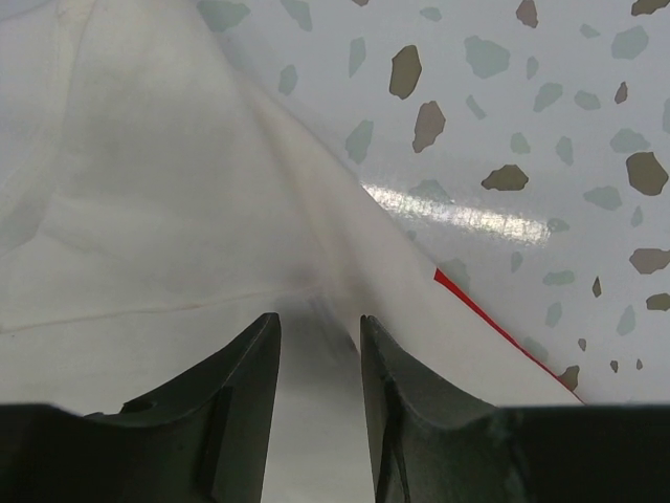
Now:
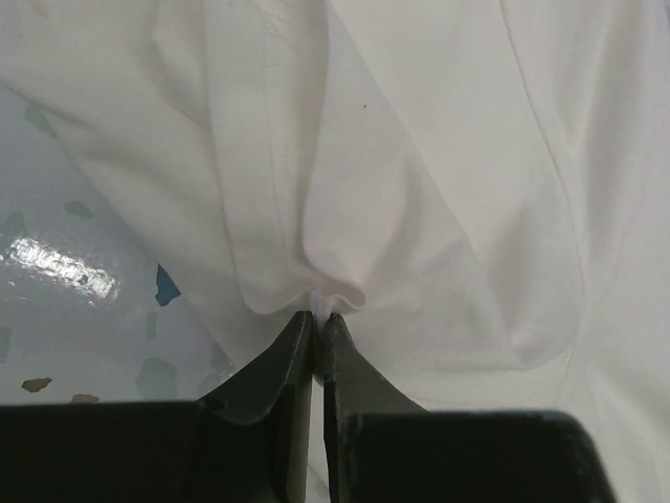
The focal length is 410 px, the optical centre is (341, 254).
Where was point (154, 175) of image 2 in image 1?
out of view
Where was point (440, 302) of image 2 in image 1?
out of view
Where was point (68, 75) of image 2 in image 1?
out of view
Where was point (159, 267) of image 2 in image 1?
out of view
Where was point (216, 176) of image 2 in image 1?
out of view
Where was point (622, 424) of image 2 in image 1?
out of view
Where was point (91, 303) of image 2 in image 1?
out of view
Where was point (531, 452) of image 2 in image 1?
on the gripper
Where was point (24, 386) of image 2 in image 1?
out of view
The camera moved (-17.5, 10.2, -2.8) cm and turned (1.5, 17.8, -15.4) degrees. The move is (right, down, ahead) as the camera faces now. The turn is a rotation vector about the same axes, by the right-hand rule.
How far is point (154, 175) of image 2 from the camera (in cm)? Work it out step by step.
In image 1: out of view, so can't triangulate
Depth: about 14.2 cm
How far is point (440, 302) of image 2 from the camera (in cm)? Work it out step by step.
In image 1: out of view, so can't triangulate
Depth: about 17.8 cm
